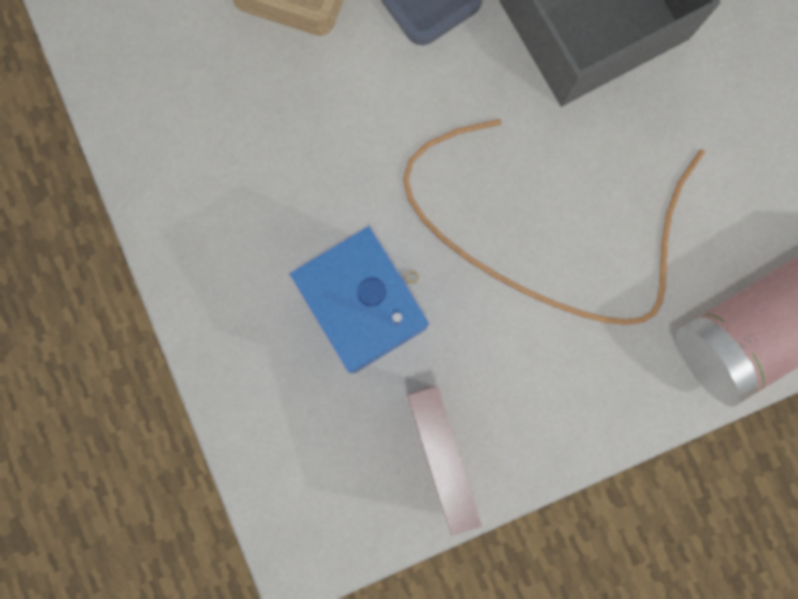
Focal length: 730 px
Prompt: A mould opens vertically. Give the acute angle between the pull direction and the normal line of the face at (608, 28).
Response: 0°

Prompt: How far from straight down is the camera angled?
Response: 6°

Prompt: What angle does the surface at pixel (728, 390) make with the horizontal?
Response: 90°

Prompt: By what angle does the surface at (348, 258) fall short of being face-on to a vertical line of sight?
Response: 0°

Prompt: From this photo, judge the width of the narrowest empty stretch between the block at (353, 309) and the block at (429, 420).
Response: 1.3 inches

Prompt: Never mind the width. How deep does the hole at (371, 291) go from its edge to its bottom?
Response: 0.5 inches

